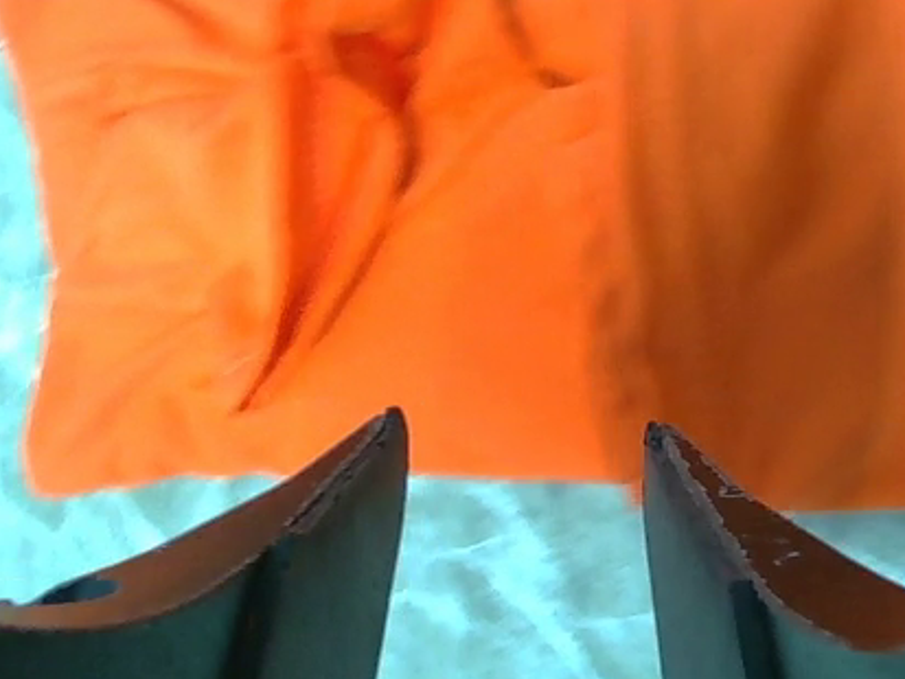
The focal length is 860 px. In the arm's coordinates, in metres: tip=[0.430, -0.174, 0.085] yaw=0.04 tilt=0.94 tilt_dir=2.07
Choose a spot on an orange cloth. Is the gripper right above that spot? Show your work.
Orange cloth: at (816, 139)
Going straight down, the gripper lands at: (662, 404)
Offset right in the picture ≈ 0.033 m
Offset up in the picture ≈ 0.058 m
Picture right, in the arm's axes = (cos(yaw), sin(yaw)) = (cos(0.04), sin(0.04)) = (0.999, 0.040)
Picture up, in the arm's axes = (-sin(yaw), cos(yaw)) = (-0.040, 0.999)
Move = offset right * picture right + offset up * picture up = 0.033 * (0.999, 0.040) + 0.058 * (-0.040, 0.999) = (0.031, 0.059) m
Target = tip + move = (0.430, -0.174) + (0.031, 0.059) = (0.461, -0.115) m
Length of the move = sqrt(0.031^2 + 0.059^2) = 0.067 m
Lined up (within 0.02 m)? 0.067 >= 0.02, so no
